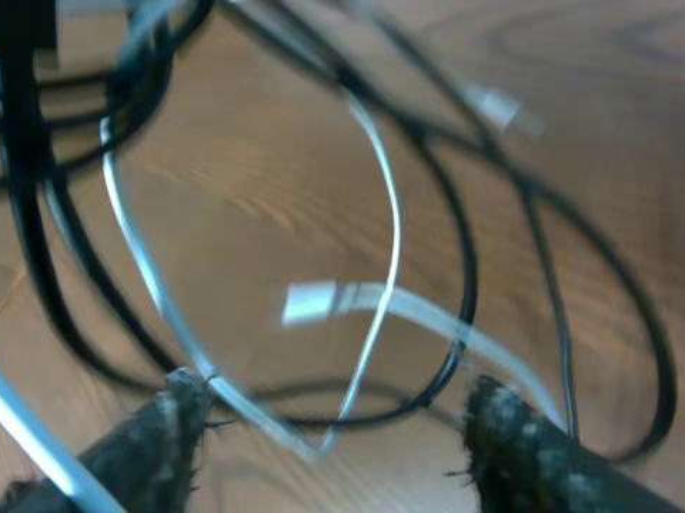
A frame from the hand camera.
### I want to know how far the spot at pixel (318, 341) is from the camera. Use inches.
15.3in from the camera.

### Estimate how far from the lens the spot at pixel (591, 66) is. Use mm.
Around 372mm.

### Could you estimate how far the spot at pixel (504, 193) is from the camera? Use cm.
Estimated at 36.1cm.

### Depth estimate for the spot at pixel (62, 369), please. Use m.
The depth is 0.574m.

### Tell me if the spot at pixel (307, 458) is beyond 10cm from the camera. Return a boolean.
True

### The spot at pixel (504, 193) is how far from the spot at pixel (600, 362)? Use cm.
roughly 14.1cm

